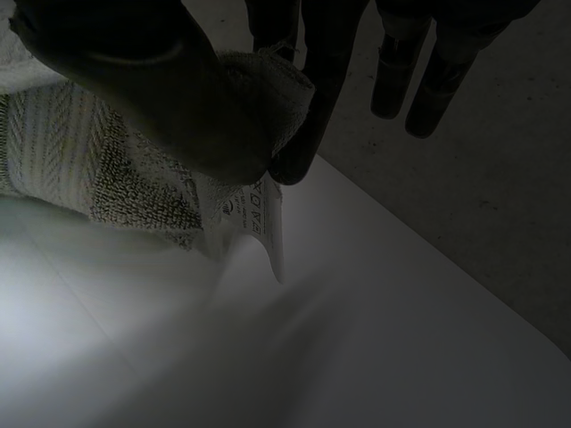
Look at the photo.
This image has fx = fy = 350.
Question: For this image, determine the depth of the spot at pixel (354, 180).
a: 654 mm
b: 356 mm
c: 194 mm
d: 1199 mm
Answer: a

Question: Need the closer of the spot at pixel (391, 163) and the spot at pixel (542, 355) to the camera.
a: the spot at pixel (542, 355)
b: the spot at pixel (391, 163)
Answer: a

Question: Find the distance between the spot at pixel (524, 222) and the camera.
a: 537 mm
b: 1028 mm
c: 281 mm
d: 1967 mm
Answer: a

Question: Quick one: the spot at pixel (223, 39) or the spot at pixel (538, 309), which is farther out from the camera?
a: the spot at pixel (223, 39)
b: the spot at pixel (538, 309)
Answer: a

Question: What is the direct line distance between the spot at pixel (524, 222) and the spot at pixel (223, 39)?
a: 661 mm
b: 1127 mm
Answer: a

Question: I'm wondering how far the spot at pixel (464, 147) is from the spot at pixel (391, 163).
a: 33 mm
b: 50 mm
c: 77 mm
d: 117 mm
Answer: d

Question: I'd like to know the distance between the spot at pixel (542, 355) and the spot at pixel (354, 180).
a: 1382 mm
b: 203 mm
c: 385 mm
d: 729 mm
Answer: c

